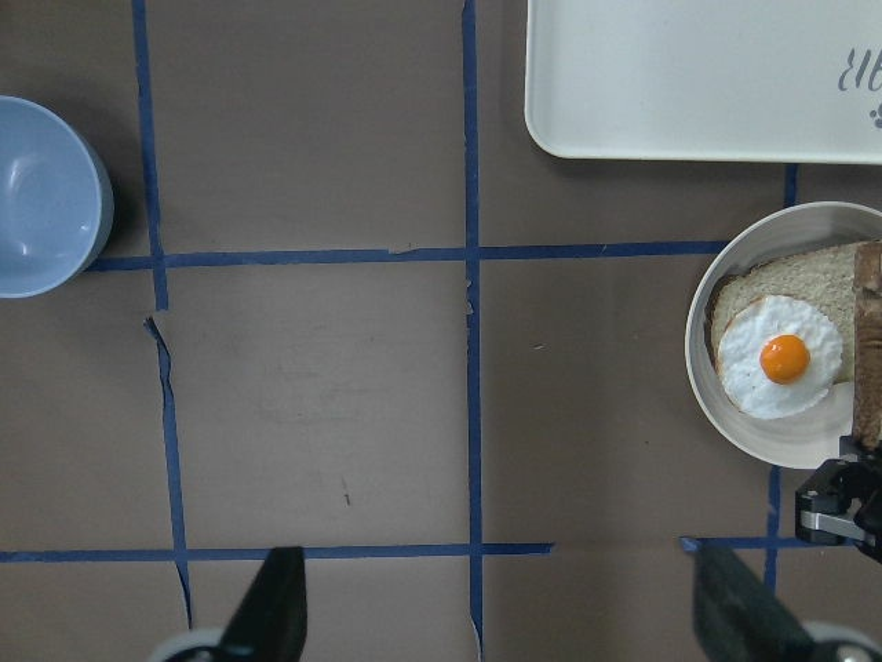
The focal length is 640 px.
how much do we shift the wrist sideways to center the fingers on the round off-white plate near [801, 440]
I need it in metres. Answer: 0.26 metres right.
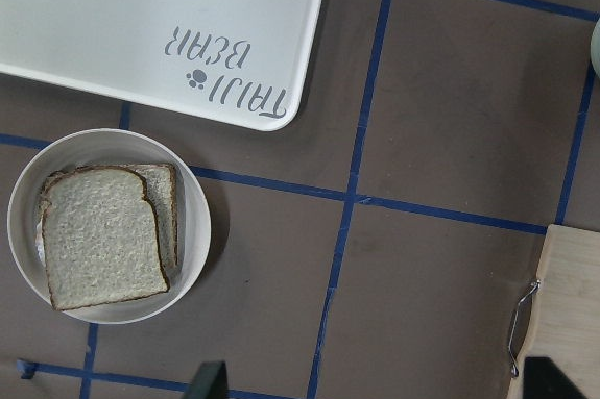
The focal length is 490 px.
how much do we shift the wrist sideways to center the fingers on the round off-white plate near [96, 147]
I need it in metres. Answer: 0.25 metres left.
